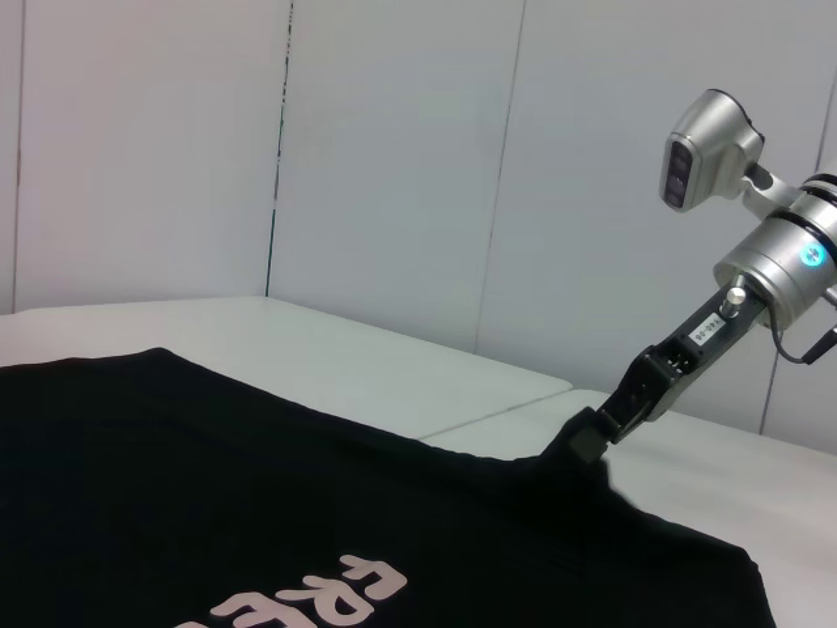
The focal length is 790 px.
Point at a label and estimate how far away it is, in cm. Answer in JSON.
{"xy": [713, 323], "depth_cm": 54.1}
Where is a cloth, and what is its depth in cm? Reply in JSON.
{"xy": [175, 496], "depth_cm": 52.2}
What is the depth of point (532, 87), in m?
1.004
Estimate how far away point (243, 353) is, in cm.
90.5
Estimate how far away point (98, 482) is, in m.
0.527
